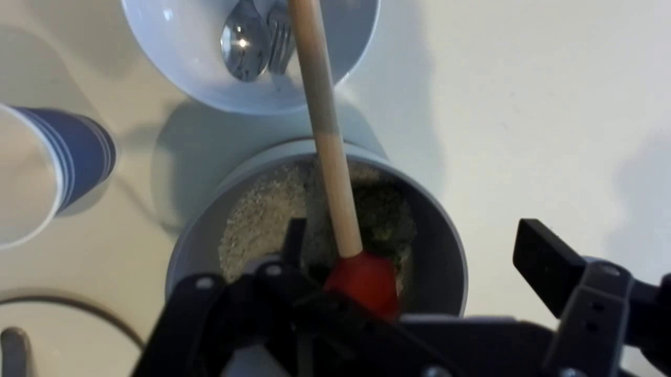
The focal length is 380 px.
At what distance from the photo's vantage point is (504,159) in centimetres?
37.4

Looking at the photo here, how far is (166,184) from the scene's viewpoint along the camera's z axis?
0.34 m

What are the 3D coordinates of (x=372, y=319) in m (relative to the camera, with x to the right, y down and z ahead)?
(0.008, 0.030, 0.088)

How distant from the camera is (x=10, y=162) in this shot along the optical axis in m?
0.27

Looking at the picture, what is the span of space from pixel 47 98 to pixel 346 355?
0.35 m

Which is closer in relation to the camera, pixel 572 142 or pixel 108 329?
pixel 108 329

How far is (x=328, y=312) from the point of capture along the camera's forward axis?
3.52 inches

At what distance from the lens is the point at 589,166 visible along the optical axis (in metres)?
0.39

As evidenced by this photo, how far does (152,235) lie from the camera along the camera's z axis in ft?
1.13

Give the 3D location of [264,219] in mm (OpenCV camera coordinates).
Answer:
(-65, 26, 335)

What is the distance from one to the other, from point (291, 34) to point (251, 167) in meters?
0.13

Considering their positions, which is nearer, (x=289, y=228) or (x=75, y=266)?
(x=289, y=228)

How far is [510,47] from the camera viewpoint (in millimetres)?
348

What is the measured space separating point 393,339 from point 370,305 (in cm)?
24.8

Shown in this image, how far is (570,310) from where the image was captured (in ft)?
0.30

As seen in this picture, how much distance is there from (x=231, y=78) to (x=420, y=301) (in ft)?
0.81

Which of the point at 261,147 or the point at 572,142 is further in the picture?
the point at 572,142

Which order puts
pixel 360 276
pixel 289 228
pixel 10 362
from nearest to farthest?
pixel 289 228 < pixel 360 276 < pixel 10 362

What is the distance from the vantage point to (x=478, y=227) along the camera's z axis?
1.276 ft

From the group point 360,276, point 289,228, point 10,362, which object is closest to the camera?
point 289,228

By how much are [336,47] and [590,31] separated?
0.24 m

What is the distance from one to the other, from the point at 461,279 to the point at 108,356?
1.046 ft

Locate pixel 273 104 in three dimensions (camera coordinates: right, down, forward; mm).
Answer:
(-50, -65, 294)
